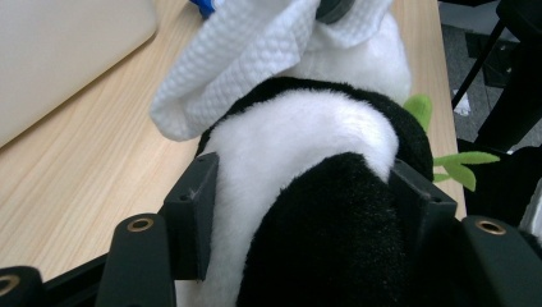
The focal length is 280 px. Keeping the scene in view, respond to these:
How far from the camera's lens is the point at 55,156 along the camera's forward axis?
25.0cm

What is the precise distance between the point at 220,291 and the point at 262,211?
2.6 centimetres

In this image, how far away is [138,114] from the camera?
0.27 meters

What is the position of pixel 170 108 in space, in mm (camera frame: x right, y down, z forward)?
(-45, -21, 125)

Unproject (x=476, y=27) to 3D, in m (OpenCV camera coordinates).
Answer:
(0.945, -0.583, 1.268)

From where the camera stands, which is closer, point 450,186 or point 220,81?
point 220,81

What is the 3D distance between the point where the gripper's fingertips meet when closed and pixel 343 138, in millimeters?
39

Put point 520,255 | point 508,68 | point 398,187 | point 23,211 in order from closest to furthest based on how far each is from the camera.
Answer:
point 520,255
point 398,187
point 23,211
point 508,68

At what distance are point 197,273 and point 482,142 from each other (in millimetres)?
550

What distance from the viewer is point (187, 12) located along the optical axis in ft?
1.16

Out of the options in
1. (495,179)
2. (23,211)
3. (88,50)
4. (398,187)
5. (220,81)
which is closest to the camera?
(398,187)

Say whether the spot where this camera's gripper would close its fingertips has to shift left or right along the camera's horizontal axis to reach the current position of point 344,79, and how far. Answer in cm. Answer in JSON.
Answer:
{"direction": "right", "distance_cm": 2.3}

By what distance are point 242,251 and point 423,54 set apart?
0.33 m

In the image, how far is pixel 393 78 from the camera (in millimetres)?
129

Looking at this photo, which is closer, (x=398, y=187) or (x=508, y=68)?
(x=398, y=187)

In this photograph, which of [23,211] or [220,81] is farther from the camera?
[23,211]

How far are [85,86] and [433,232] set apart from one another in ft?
1.07

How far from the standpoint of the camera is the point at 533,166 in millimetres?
331

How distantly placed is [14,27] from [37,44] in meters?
0.02

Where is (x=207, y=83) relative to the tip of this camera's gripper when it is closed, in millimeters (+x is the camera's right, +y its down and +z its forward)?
(-36, -37, 3)

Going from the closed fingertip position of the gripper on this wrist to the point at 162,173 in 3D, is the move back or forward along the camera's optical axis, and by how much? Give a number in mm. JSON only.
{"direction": "forward", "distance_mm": 127}

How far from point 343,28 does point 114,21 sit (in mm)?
255

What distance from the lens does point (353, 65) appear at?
122 millimetres

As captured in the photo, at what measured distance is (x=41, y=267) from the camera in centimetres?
20.3

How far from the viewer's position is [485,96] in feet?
3.68

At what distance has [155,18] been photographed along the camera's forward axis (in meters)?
0.31

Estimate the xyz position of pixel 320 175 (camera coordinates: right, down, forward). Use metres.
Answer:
(0.013, 0.006, 0.075)
